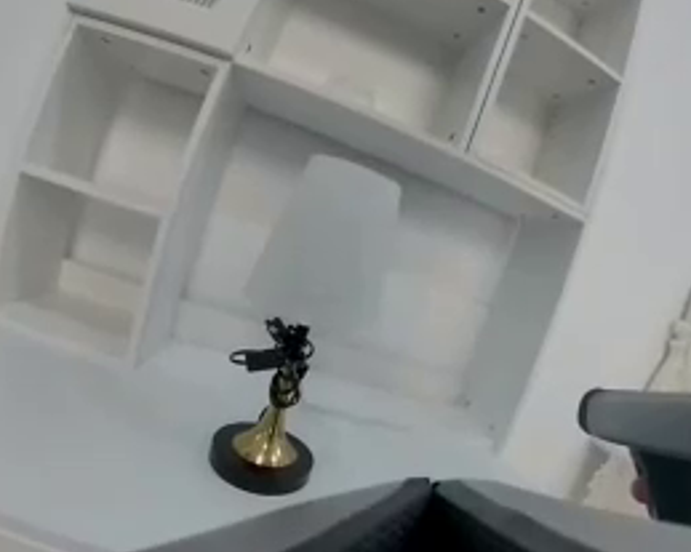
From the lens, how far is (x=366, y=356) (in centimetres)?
90.5

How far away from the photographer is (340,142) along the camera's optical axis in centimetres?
86.5

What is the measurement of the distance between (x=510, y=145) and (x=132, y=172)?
0.86 m

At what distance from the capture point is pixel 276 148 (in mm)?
859

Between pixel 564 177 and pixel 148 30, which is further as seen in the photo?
pixel 564 177

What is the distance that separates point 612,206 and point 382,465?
93.9cm

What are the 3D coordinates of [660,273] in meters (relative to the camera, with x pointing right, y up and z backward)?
(0.977, 0.017, -1.017)

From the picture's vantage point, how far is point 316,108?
0.68m

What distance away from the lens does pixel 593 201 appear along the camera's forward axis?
69.0 centimetres

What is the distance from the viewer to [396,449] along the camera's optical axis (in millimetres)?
638

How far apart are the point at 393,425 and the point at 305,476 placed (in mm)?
296

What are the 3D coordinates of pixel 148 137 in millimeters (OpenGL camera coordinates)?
(-423, 290, -824)

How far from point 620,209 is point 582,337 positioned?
1.292ft

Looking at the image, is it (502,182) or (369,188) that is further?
(502,182)

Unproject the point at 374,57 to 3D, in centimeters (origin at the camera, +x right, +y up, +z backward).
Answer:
(5.1, 48.7, -84.1)

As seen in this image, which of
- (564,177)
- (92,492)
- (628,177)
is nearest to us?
(92,492)

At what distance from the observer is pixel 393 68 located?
847 mm

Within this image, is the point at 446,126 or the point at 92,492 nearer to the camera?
the point at 92,492

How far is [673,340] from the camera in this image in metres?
1.03

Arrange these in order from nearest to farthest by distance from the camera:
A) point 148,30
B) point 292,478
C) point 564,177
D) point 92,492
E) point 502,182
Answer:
point 92,492 → point 292,478 → point 148,30 → point 502,182 → point 564,177

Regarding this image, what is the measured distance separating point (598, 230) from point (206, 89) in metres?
1.02

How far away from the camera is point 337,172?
0.42m

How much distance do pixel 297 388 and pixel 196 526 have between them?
0.634 feet
